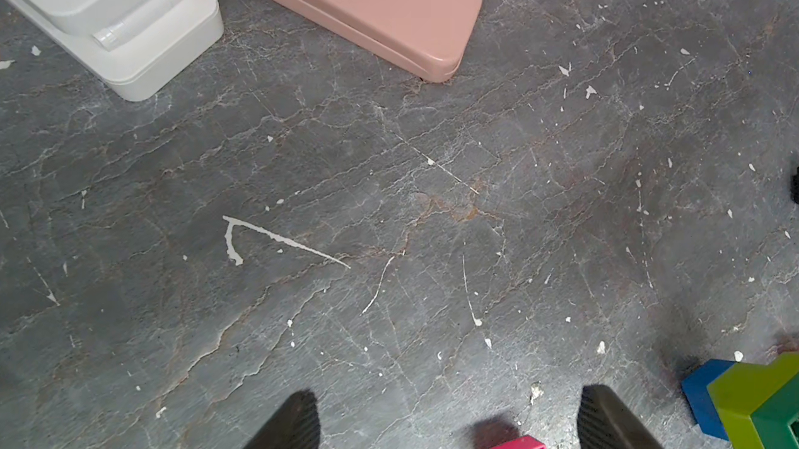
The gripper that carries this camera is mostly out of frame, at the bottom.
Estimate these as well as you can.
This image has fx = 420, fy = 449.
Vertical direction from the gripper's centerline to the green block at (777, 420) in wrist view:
down
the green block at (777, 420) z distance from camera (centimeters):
20.1
